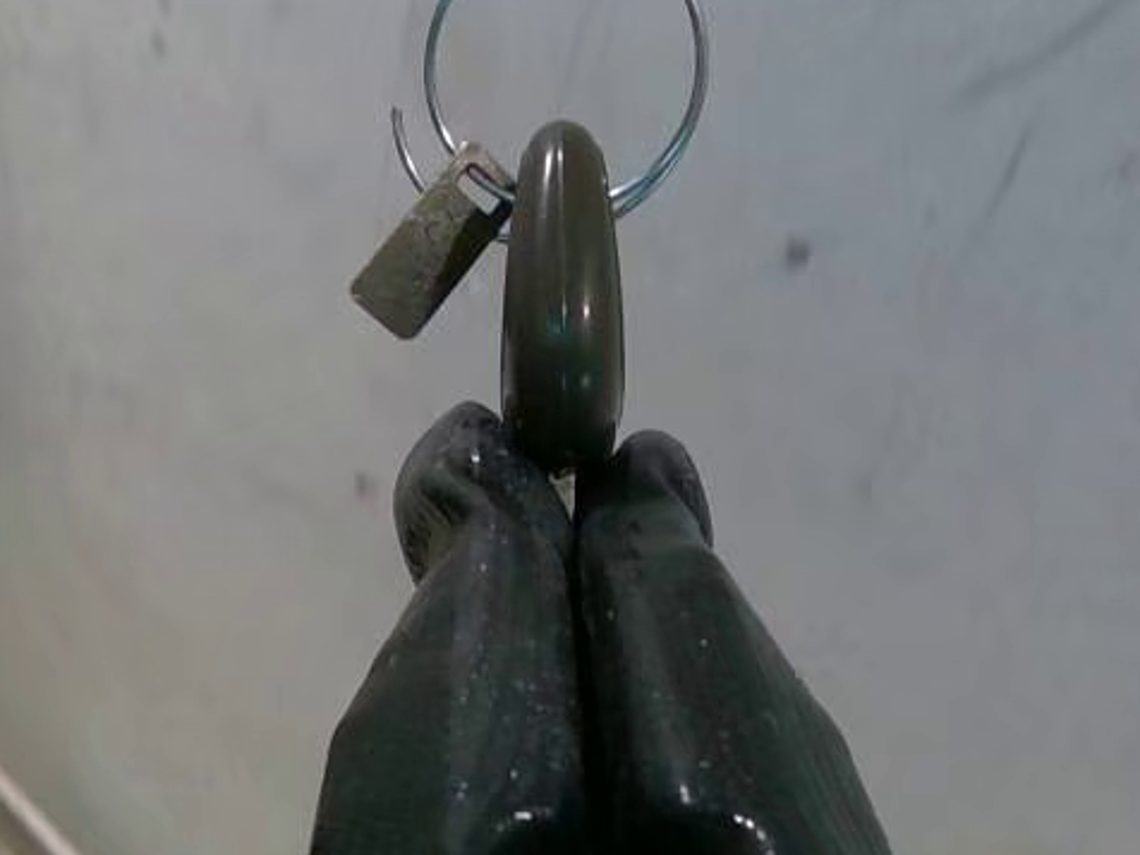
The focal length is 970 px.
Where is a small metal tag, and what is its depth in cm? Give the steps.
Position in the image: (417, 269)
Edges: (376, 319), (497, 165)
Size in pixels = sqrt((497 - 376)^2 + (319 - 165)^2) = 196 px
Real size ≈ 2.2 cm
Distance from the camera = focal length * real size / size in pixels = 970 * 2.2 / 196 = 10.9 cm
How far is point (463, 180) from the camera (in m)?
0.110
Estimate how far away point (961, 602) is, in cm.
33.3
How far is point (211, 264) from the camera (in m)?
0.558
